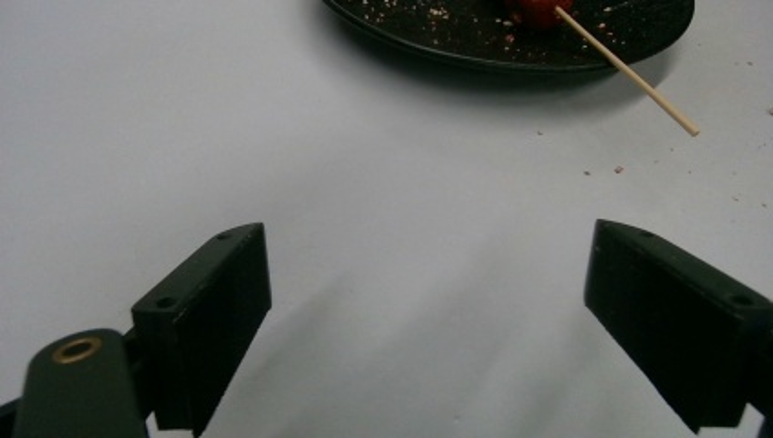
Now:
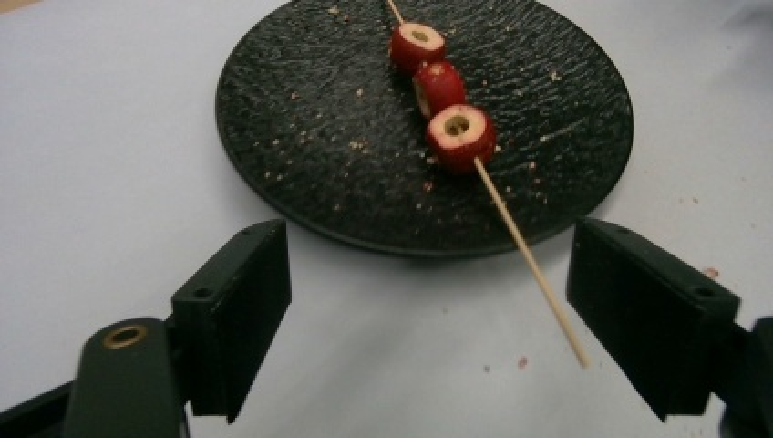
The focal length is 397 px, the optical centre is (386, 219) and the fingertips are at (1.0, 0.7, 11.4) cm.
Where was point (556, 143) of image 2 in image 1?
[620, 12]
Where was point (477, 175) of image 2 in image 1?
[558, 26]
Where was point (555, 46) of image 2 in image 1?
out of view
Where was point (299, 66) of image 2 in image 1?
out of view
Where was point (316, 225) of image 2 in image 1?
[420, 45]
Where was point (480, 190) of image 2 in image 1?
[559, 42]
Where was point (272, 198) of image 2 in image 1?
[376, 28]
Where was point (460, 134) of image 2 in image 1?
out of view
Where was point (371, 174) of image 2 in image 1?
[455, 29]
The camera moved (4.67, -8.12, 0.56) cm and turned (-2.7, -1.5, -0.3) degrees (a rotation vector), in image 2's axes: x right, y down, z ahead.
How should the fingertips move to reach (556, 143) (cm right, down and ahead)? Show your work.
Match in image 1: (620, 12)
Lens distortion: small
Without the rotation = (620, 12) rotated by (2.7, 1.5, 0.3) degrees = (642, -15)
Parallax in y = -15 - 143 = -158 px
Pixels from centre = -15 - 219 = -234 px
Depth = (focal length * move down - pixels from centre * move ahead) / parallax = (397 * (-8.12) - (-234) * 0.56) / (-158) = (-3223.64 - (-131.04)) / (-158) = -3092.6 / (-158) = 19.6 cm
Right of the camera = (x - centre x) * depth / focal length = (556 - 386) * 19.6 / 397 = 8.4 cm
Down from the camera = (y - centre y) * depth / focal length = (143 - 219) * 19.6 / 397 = -3.8 cm
From the fingertips = (right, down, depth) - fingertips = (8.4, -3.8, 19.6) - (1.0, 0.7, 11.4) = (7.4, -4.5, 8.2) cm
Would the fingertips close on that exact spot? no
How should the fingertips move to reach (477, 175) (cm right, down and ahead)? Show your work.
Match in image 1: (558, 26)
Lens distortion: small
Without the rotation = (558, 26) rotated by (2.7, 1.5, 0.3) degrees = (576, 1)
Parallax in y = 1 - 175 = -174 px
Pixels from centre = 1 - 219 = -218 px
Depth = (focal length * move down - pixels from centre * move ahead) / parallax = (397 * (-8.12) - (-218) * 0.56) / (-174) = (-3223.64 - (-122.08)) / (-174) = -3101.56 / (-174) = 17.8 cm
Right of the camera = (x - centre x) * depth / focal length = (477 - 386) * 17.8 / 397 = 4.1 cm
Down from the camera = (y - centre y) * depth / focal length = (175 - 219) * 17.8 / 397 = -2.0 cm
From the fingertips = (right, down, depth) - fingertips = (4.1, -2.0, 17.8) - (1.0, 0.7, 11.4) = (3.1, -2.7, 6.4) cm
Would the fingertips close on that exact spot? no
